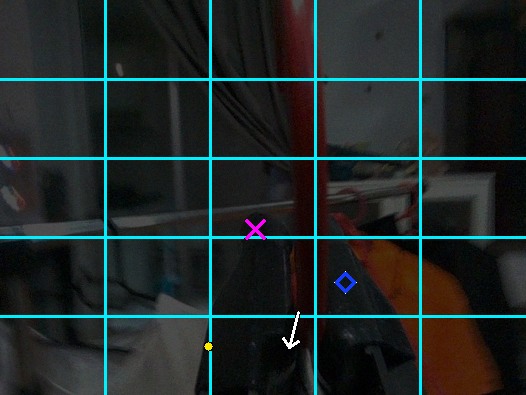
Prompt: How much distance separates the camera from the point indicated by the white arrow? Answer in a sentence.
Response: I'd say 5.8 cm.

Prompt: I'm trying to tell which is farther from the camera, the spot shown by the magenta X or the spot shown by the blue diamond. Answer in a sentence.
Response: The spot shown by the magenta X is further away.

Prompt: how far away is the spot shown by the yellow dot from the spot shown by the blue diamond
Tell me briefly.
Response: Roughly 2.9 cm.

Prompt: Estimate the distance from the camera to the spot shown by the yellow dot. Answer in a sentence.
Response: It's about 6.3 cm away.

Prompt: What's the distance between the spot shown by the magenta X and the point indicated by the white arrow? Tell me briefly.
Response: 3.4 cm

